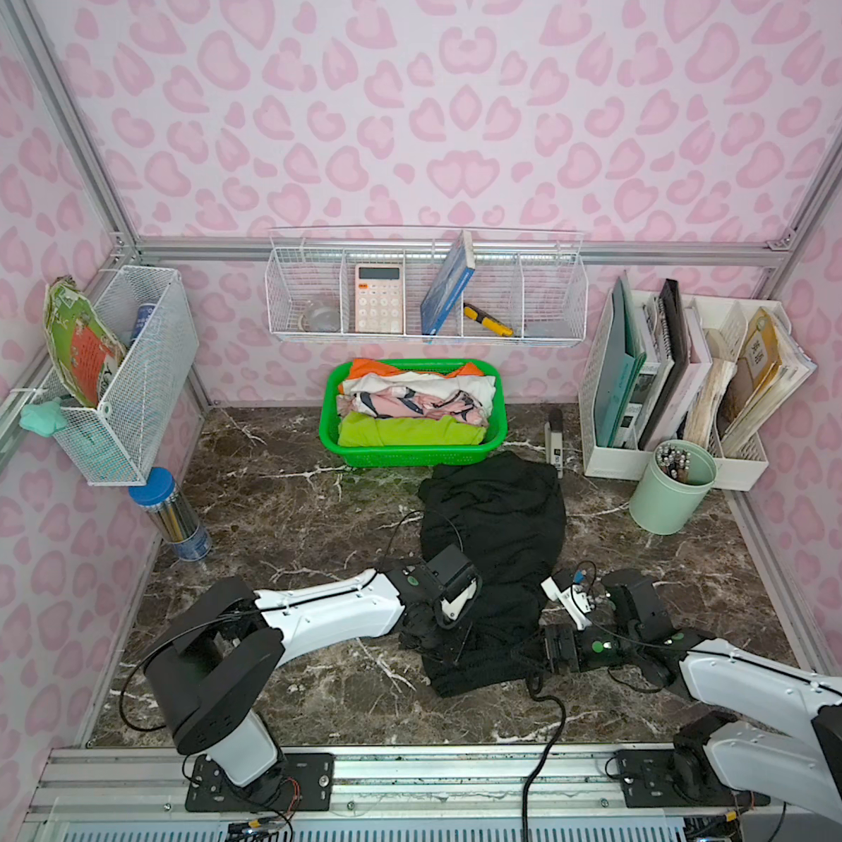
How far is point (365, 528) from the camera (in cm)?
102.0
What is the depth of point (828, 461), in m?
0.923
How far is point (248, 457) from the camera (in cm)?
114.2
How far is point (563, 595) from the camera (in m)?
0.808
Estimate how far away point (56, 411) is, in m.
0.653
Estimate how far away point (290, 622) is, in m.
0.489
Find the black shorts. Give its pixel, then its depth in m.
(515, 503), 1.039 m
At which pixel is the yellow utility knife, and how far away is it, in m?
(491, 324), 0.998 m
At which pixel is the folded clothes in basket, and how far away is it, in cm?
(381, 404), 106.5 cm
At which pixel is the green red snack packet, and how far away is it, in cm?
(86, 351), 77.7 cm
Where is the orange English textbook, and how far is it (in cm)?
(763, 334), 102.7 cm
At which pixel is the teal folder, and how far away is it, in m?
(622, 367), 0.886 m
